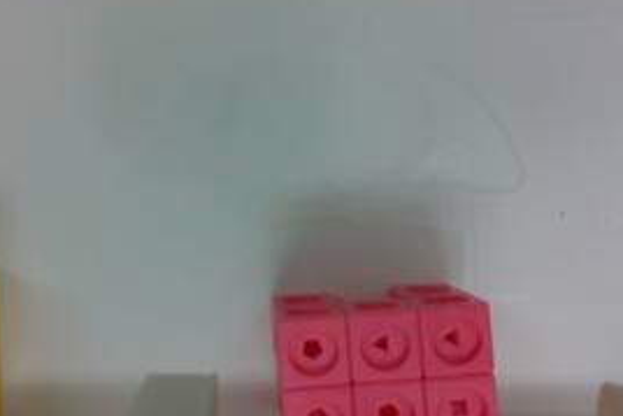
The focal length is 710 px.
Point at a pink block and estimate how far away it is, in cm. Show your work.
Location: (461, 403)
Edge pixels: (429, 414), (496, 408)
Size in pixels = √((496 - 429)² + (414 - 408)²) = 67 px
Real size ≈ 1.8 cm
Depth = focal length × real size / size in pixels = 710 × 1.8 / 67 = 19.1 cm
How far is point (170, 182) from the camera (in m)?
0.230
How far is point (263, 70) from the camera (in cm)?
22.9
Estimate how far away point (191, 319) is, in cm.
23.2
